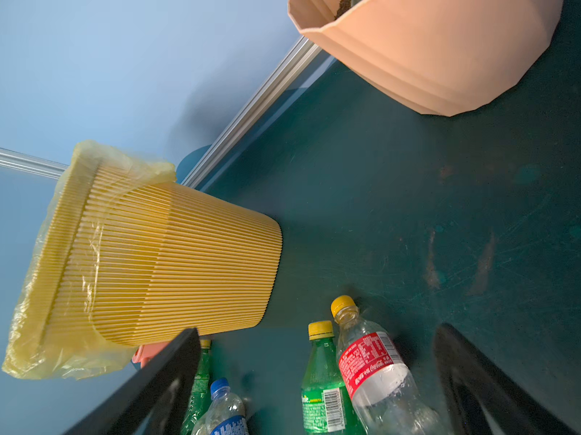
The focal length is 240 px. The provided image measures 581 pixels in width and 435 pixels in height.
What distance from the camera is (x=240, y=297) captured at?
0.418m

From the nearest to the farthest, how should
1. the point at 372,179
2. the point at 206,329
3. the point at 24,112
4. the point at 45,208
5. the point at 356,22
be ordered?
1. the point at 356,22
2. the point at 372,179
3. the point at 206,329
4. the point at 24,112
5. the point at 45,208

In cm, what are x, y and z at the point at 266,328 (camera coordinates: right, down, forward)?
(-3.9, 18.1, 44.9)

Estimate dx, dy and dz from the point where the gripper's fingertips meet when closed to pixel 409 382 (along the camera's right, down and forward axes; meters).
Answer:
(0.102, 0.096, 0.127)

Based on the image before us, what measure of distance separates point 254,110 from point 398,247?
0.378 m

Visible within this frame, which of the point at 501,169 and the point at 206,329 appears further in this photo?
the point at 206,329

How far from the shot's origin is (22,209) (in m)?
0.699

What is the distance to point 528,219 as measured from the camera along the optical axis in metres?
0.192

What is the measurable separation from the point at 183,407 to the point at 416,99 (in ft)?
0.893

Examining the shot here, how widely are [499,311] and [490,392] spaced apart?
0.598ft

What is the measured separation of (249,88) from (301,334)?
1.487ft

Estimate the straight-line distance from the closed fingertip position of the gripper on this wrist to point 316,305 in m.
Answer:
0.281

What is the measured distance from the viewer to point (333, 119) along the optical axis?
1.377ft

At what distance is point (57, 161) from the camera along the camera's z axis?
28.92 inches

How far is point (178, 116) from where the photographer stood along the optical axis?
58.4 centimetres

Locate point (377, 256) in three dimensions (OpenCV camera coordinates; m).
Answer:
(0.110, 0.045, 0.300)

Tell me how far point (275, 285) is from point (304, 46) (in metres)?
0.385

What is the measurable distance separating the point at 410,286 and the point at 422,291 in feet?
0.040

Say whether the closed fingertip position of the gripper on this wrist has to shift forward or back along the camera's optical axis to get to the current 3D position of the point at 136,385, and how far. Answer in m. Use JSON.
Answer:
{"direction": "back", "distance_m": 0.026}

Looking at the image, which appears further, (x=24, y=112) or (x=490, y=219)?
(x=24, y=112)

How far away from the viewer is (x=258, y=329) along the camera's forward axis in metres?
0.468

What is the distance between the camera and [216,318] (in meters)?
0.402

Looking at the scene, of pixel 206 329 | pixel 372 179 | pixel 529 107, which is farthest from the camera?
pixel 206 329

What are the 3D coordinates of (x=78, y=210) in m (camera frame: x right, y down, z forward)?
(-0.218, -0.008, 0.274)

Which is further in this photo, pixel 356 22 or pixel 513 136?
pixel 513 136

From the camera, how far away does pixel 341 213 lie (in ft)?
1.187

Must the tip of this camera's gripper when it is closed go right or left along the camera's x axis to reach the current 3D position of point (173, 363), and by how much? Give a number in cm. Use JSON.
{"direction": "left", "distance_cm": 4.4}
